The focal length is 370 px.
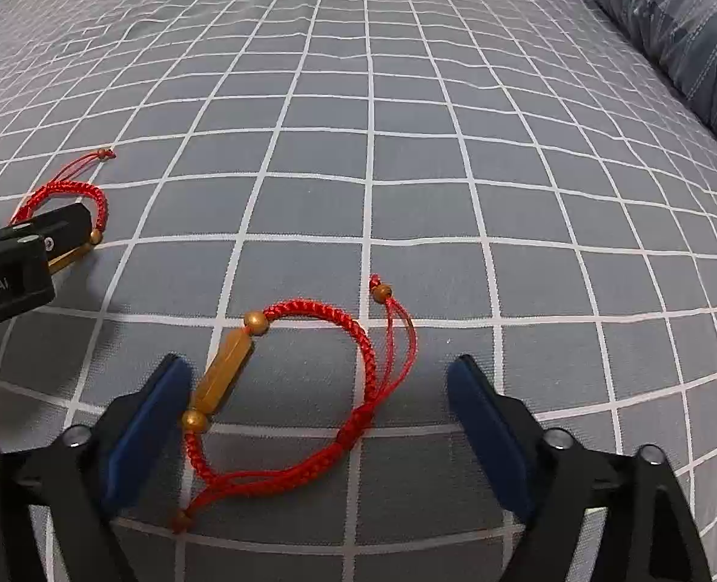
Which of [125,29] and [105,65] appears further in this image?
[125,29]

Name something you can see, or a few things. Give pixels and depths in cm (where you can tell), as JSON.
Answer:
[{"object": "gold charm", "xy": [225, 367], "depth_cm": 10.9}, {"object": "folded blue duvet", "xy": [687, 2]}]

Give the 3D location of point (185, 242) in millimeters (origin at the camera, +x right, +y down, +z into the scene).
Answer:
(-70, -19, 138)

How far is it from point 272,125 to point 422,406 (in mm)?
157

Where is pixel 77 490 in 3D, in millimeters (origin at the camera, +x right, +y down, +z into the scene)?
(-50, 39, 47)

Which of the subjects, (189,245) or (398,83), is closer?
(189,245)

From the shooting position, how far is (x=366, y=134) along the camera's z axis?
0.183 m

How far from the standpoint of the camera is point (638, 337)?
0.130 meters

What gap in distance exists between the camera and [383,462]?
0.341 feet

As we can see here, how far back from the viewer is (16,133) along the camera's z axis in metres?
0.178

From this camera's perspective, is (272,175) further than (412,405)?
Yes

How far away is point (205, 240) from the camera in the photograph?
0.139 meters

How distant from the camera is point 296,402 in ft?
0.362

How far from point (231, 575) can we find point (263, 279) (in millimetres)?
103

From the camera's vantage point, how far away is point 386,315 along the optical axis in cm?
12.8

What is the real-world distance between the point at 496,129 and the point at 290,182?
5.07 inches

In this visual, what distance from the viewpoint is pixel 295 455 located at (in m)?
0.102

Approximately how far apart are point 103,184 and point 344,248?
0.130 metres
